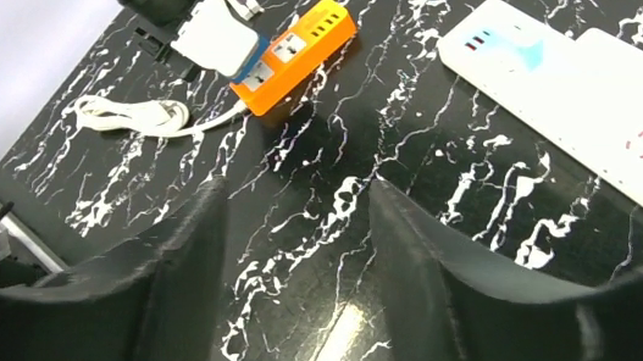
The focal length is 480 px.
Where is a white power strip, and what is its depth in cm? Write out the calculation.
Pixel: (589, 93)
Endpoints: (558, 147), (630, 46)
Apparent span = sqrt((630 - 558)^2 + (147 - 46)^2) = 124 px
Actual span: about 9.8 cm
Distance from the camera = focal length * actual span / apparent span = 480 * 9.8 / 124 = 37.9 cm
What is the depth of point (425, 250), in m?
0.089
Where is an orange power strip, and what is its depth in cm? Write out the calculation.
Pixel: (325, 29)
Endpoints: (244, 101), (346, 10)
Apparent span = sqrt((346 - 244)^2 + (101 - 10)^2) = 137 px
Actual span: about 15.6 cm
Distance from the camera = focal length * actual span / apparent span = 480 * 15.6 / 137 = 54.7 cm
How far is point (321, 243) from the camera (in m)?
0.451
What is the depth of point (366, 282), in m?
0.416
